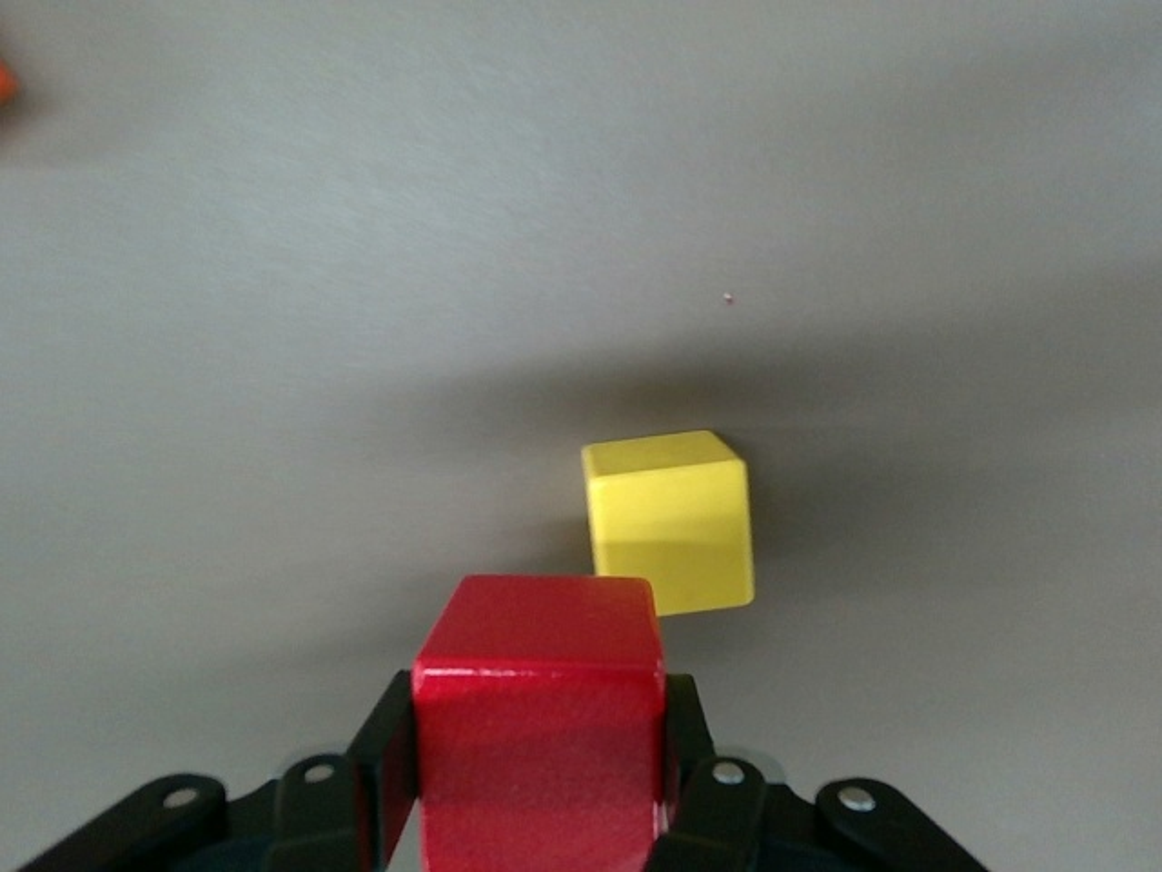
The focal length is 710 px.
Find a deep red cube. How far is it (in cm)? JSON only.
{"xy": [540, 682], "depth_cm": 13.0}
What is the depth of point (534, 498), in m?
0.264
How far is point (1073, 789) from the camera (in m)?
0.312
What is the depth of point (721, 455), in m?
0.227
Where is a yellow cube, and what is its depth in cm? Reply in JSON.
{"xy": [670, 520], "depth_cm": 22.2}
